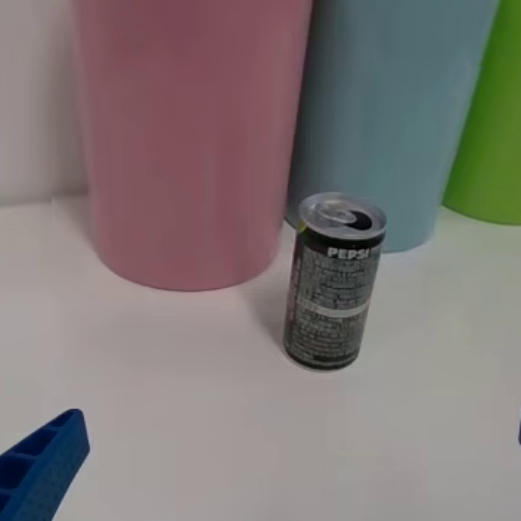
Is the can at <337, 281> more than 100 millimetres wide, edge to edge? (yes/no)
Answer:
no
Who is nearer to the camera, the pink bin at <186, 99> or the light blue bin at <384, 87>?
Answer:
The pink bin sits closer.
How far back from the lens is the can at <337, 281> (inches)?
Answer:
Looks like 13.2 inches.
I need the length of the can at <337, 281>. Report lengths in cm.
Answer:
Somewhere around 11.0 centimetres.
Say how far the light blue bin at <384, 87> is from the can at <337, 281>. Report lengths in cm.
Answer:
Estimated: 16.9 centimetres.
